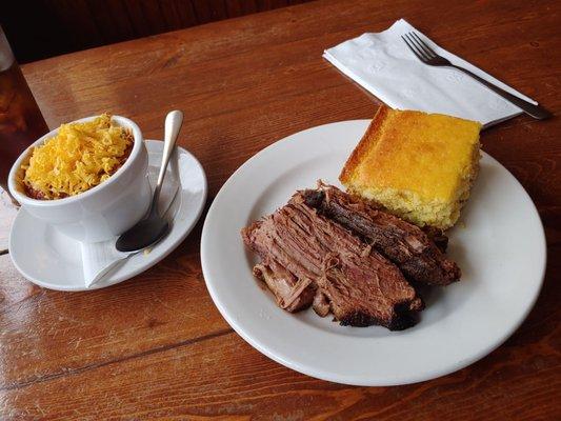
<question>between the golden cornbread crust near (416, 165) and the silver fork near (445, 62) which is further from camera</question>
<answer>The silver fork</answer>
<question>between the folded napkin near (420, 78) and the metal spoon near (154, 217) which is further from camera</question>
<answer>The folded napkin</answer>
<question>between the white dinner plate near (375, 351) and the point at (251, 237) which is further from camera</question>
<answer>The point at (251, 237)</answer>
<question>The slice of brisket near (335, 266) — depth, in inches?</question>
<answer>21 in</answer>
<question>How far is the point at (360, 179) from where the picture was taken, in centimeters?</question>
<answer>57 cm</answer>
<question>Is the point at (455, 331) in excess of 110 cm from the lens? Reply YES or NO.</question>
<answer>NO</answer>
